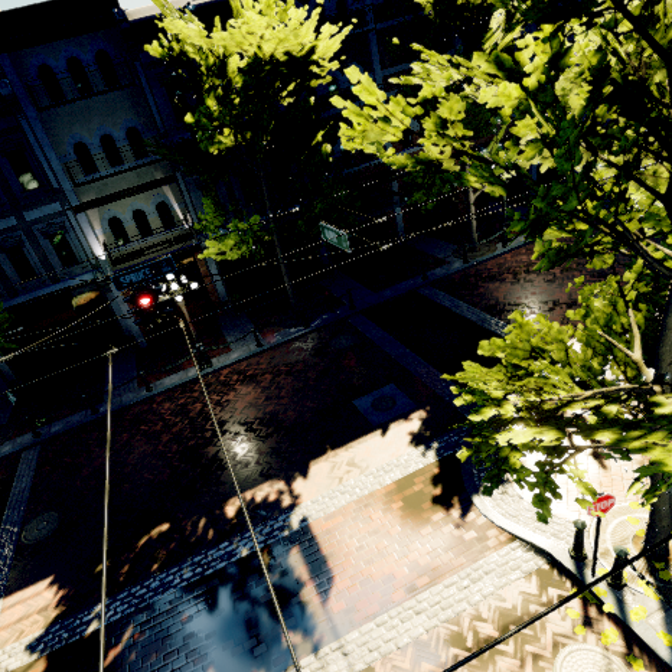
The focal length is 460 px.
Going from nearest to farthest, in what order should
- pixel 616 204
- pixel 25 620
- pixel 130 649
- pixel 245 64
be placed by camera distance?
1. pixel 616 204
2. pixel 130 649
3. pixel 25 620
4. pixel 245 64

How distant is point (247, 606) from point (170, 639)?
153cm

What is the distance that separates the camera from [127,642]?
8.47 meters

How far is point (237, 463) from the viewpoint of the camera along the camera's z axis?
12221mm

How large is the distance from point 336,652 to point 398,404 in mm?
6542

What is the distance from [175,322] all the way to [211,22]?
37.8ft

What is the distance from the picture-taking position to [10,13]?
14.1 metres

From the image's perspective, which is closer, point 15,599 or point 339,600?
point 339,600

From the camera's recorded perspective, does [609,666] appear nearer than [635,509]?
Yes

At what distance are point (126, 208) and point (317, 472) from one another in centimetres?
1321

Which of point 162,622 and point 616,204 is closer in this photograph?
point 616,204

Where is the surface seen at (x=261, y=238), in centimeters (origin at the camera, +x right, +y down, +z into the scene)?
(-261, -334, 1582)

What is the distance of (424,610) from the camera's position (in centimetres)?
803

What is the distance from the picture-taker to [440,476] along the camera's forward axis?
414 inches

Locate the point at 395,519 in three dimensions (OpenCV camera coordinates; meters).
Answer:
(1.23, 3.88, 9.74)

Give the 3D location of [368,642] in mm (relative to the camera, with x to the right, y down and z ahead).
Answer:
(525, 5195, 7744)

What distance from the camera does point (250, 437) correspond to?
13.0 meters

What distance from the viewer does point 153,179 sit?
17.9 meters

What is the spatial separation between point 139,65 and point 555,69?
16288 millimetres

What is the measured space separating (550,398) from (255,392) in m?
10.7

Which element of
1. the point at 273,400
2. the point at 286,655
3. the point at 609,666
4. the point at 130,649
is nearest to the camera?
the point at 609,666

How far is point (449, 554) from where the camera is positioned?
886 centimetres

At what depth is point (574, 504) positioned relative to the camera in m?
9.20
